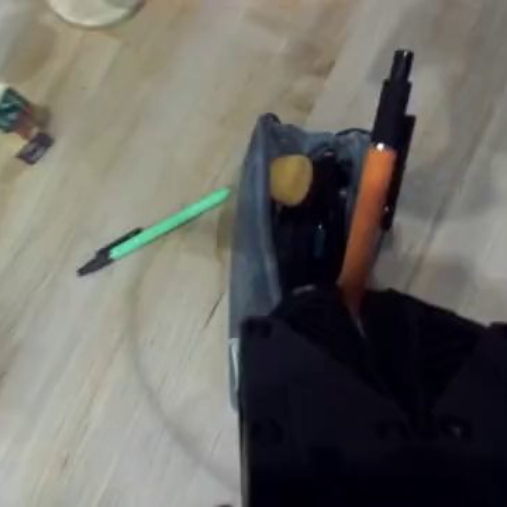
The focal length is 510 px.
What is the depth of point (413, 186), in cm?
42.3
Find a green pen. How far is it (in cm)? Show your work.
Position in the image: (138, 238)
Edge pixels: (82, 266), (229, 192)
Size in pixels = sqrt((229 - 82)**2 + (266 - 192)**2) = 165 px
True size ~ 14.0 cm
Distance = focal length * true size / size in pixels = 510 * 14.0 / 165 = 43.3 cm
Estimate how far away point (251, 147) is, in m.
0.356
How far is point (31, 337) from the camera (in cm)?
43.8
